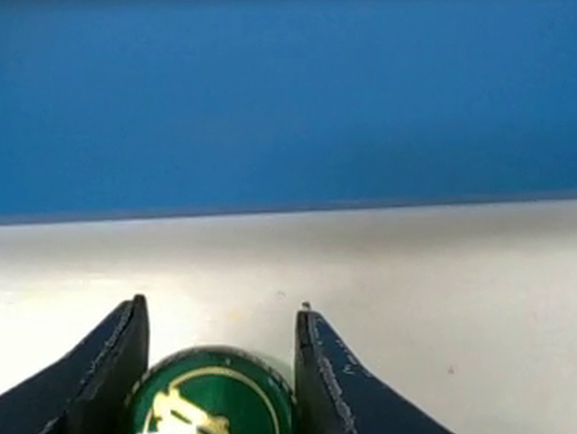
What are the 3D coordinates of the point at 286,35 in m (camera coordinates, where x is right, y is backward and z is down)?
(-0.001, -0.353, -0.088)

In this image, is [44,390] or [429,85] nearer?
[44,390]

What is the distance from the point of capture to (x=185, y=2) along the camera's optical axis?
35.5cm

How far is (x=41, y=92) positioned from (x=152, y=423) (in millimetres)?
266

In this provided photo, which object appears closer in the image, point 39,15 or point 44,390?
point 44,390

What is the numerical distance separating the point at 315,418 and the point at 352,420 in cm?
1.2

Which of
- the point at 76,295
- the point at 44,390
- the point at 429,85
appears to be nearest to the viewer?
the point at 44,390

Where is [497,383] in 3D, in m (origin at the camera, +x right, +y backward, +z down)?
(0.091, -0.315, 0.073)

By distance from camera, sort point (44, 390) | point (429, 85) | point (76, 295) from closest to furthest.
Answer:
point (44, 390) → point (76, 295) → point (429, 85)

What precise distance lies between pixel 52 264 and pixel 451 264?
0.181 metres

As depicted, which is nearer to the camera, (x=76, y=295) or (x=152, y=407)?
(x=152, y=407)

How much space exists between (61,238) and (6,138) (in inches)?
2.09

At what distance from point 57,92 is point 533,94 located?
0.228m

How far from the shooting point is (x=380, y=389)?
0.329ft

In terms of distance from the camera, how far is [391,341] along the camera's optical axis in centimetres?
31.7

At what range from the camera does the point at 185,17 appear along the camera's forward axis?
35.2cm

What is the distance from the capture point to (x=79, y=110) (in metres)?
0.331

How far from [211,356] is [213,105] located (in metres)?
0.245

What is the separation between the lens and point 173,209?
321mm

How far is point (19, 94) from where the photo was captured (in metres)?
0.330

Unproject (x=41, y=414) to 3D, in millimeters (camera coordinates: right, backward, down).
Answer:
(-31, -87, 25)

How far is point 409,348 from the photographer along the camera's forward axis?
317 mm

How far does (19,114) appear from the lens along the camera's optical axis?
327 mm
